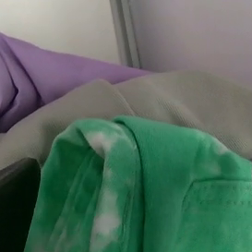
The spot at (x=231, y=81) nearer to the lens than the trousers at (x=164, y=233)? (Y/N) N
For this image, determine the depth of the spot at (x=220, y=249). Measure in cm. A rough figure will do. 16 cm
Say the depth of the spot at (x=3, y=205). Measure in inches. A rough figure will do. 5 in
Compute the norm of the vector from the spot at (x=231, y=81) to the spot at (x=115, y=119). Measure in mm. 92 mm
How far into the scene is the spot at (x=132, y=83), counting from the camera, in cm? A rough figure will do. 21 cm
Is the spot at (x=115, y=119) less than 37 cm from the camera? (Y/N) Y
